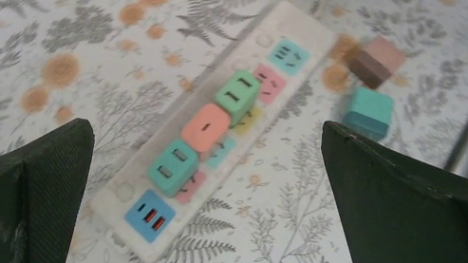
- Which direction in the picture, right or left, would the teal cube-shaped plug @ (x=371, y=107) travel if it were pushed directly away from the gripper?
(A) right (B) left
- (A)
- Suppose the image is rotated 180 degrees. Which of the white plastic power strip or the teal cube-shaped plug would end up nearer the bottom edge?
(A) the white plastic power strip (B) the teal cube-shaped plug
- (B)
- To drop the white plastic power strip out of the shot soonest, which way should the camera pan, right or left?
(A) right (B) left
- (A)
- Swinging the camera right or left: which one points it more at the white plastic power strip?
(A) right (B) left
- (B)
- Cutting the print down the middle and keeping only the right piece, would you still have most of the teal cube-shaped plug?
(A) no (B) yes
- (B)
